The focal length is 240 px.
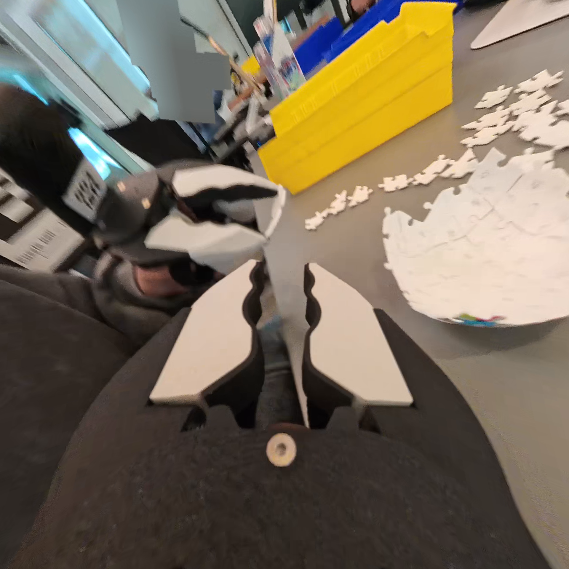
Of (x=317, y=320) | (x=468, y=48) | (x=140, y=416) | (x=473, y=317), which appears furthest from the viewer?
(x=468, y=48)

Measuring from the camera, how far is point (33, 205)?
1.458ft

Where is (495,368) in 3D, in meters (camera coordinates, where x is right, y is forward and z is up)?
(0.131, 0.149, -0.052)

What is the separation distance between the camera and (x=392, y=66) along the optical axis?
302 mm

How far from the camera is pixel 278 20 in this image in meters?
2.618

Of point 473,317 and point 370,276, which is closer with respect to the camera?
point 473,317

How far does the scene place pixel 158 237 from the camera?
0.176 m

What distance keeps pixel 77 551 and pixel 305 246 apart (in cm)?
32.5

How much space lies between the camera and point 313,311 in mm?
96

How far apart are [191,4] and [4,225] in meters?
4.729

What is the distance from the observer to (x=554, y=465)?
0.379 feet

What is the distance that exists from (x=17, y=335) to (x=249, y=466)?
0.277 metres

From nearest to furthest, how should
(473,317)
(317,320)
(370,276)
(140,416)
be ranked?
(140,416) < (317,320) < (473,317) < (370,276)

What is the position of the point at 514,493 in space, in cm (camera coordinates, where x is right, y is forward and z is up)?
(11.3, 11.7, -10.3)

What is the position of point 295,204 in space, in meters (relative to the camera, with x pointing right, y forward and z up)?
(0.020, 0.436, 0.147)

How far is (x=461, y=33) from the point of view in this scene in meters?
0.454

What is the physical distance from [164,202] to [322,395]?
19.9 centimetres

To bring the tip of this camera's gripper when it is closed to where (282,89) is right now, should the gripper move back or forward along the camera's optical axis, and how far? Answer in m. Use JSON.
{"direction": "forward", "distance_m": 0.732}

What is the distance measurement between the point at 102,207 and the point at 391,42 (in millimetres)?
550

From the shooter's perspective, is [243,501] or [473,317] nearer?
[243,501]

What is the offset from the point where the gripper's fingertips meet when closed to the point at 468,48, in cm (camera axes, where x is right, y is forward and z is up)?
(31.2, 26.1, 38.9)

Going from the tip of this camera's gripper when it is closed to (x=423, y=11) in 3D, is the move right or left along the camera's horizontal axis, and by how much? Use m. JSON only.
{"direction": "right", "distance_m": 0.197}

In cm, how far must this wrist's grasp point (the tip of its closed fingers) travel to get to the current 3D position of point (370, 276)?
13.6

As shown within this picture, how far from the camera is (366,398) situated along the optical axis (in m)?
0.063

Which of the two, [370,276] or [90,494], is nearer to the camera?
[90,494]

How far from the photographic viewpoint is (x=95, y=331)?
0.864 ft

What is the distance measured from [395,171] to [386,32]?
304 mm
